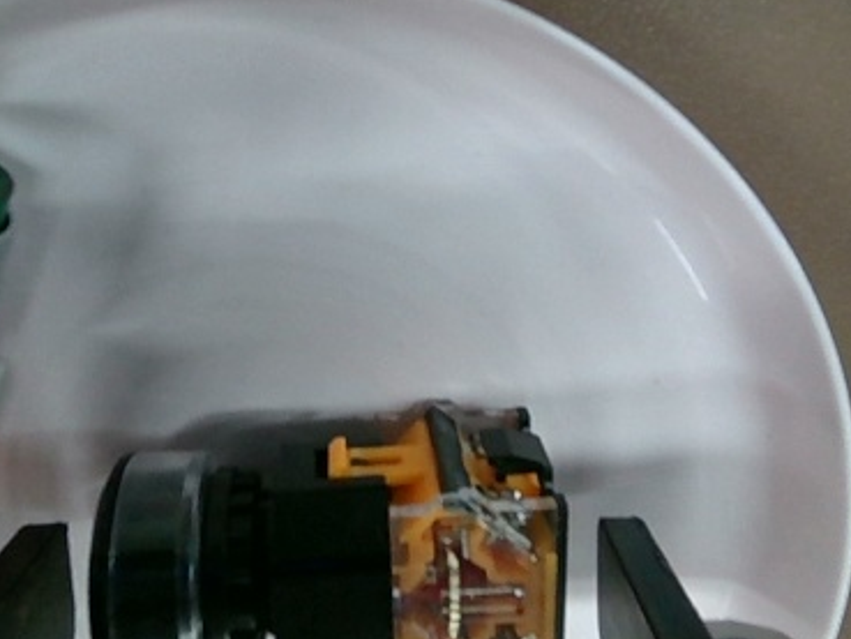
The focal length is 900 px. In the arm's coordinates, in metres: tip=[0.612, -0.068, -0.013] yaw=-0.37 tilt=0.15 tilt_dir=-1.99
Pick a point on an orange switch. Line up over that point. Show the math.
Orange switch: pixel (333, 577)
Going straight down, the gripper lands at: (333, 536)
Offset right in the image: about 0.003 m
Offset up in the image: about 0.018 m, ignoring height (the point only appears below the landing spot because of the viewpoint)
Image right, in the arm's axes = (cos(yaw), sin(yaw)) = (cos(-0.37), sin(-0.37)) = (0.932, -0.362)
Image up, in the arm's axes = (-sin(yaw), cos(yaw)) = (0.362, 0.932)
Move = offset right * image right + offset up * image up = 0.003 * (0.932, -0.362) + 0.018 * (0.362, 0.932) = (0.009, 0.016) m
Goal = tip + move = (0.612, -0.068) + (0.009, 0.016) = (0.621, -0.052) m
Length of the move = sqrt(0.009^2 + 0.016^2) = 0.018 m
Lined up to begin with (within 0.02 m)? 0.018 < 0.02, so yes
